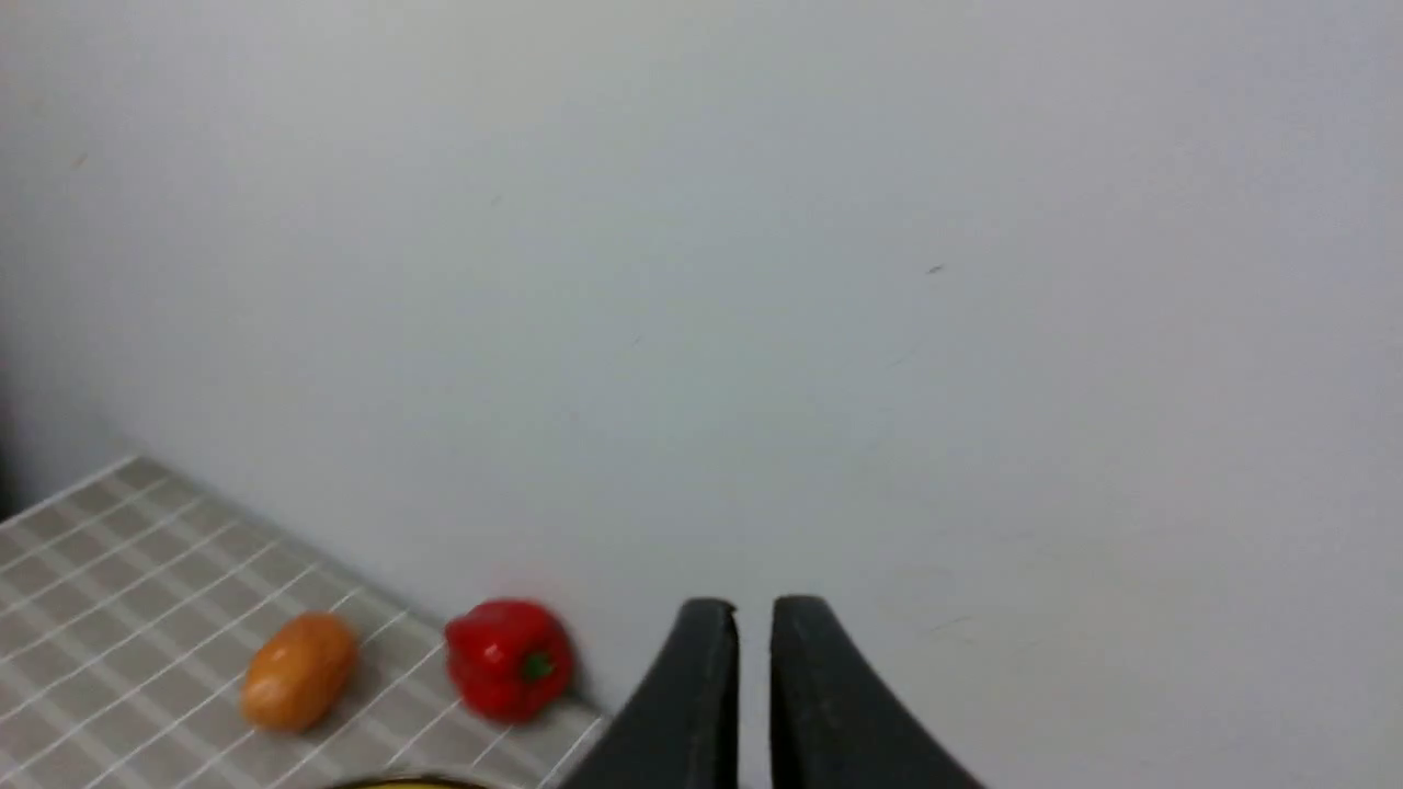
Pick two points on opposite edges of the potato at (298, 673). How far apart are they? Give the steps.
Real size ≈ 6.3 cm
Opposite edges: (267, 642), (330, 705)
Size in pixels = √((330 − 267)² + (705 − 642)²) = 89 px
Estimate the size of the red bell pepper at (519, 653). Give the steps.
Real size ≈ 8.5 cm
Opposite edges: (457, 688), (564, 629)
Size in pixels = √((564 − 457)² + (688 − 629)²) = 122 px
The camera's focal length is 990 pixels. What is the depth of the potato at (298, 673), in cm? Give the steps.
Distance = focal length × real size / size in pixels = 990 × 6.3 / 89 = 70.1 cm
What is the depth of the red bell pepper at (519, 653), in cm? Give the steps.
Distance = focal length × real size / size in pixels = 990 × 8.5 / 122 = 69.0 cm
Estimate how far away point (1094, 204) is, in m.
0.393
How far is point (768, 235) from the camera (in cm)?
47.4
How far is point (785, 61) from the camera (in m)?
0.433
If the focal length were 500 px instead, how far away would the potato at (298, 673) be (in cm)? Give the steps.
Distance = focal length × real size / size in pixels = 500 × 6.3 / 89 = 35.4 cm
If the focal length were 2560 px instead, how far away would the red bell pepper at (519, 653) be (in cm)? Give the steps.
Distance = focal length × real size / size in pixels = 2560 × 8.5 / 122 = 178.4 cm
